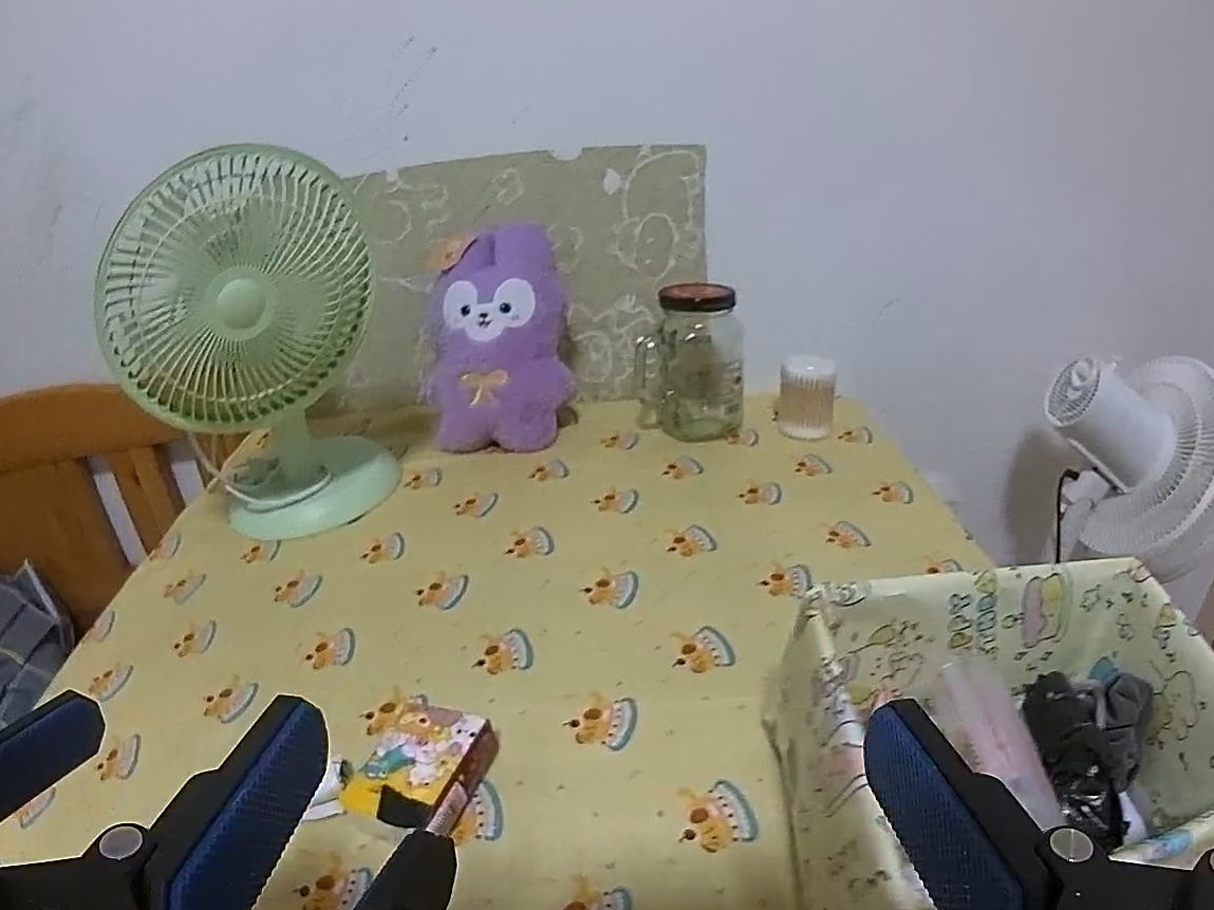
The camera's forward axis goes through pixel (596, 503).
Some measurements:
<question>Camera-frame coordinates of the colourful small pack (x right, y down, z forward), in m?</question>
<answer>(-0.080, 0.115, 0.287)</answer>
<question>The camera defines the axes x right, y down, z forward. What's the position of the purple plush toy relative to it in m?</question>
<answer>(-0.086, -0.162, 0.581)</answer>
